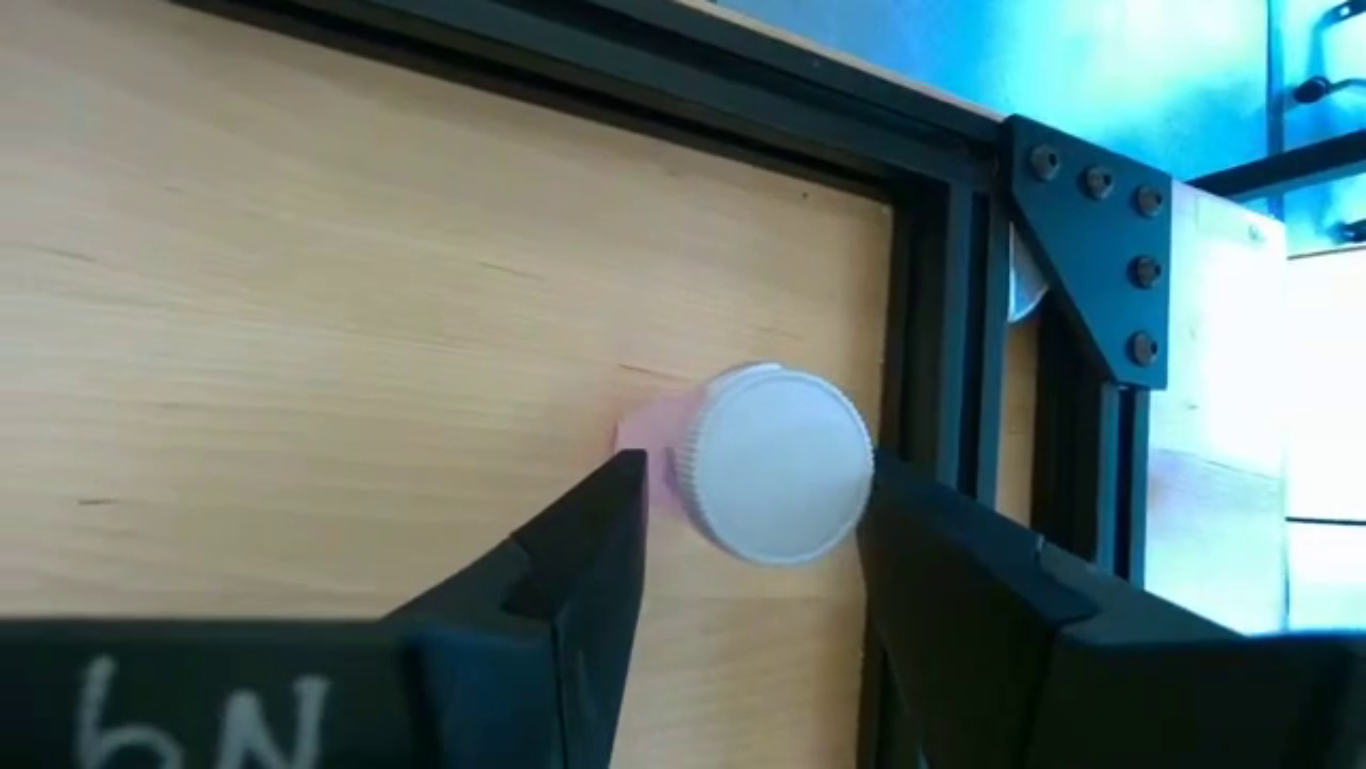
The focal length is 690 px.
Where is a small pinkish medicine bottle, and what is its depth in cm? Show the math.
Position in the image: (735, 464)
Opposite edges: (713, 379), (804, 560)
Span in the image = sqrt((804 - 713)^2 + (560 - 379)^2) = 203 px
Actual span ≈ 2.8 cm
Distance = focal length * actual span / span in the image = 690 * 2.8 / 203 = 9.5 cm
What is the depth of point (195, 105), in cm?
12.4
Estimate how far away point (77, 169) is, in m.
0.116
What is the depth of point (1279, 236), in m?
0.259
